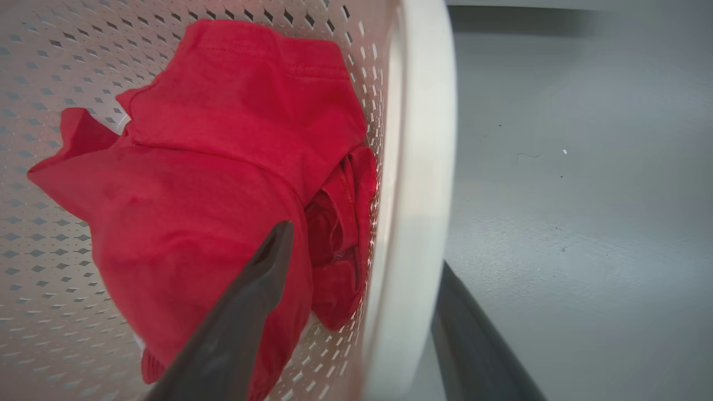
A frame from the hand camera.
- What's the z-distance of point (x=630, y=203) from the camera? Round it. Tell me briefly.
- Looks like 18 centimetres.
- Let me know the depth of point (x=641, y=197). Round it. Answer in a sentence.
- That's 18 centimetres.
- Depth check: which is nearer the camera, point (x=506, y=205) or point (x=301, y=128)? Answer in a sentence.
- That's point (x=301, y=128).
- Estimate the camera's range to point (x=533, y=211). Round it. Tell me briefly.
- Estimated at 19 centimetres.
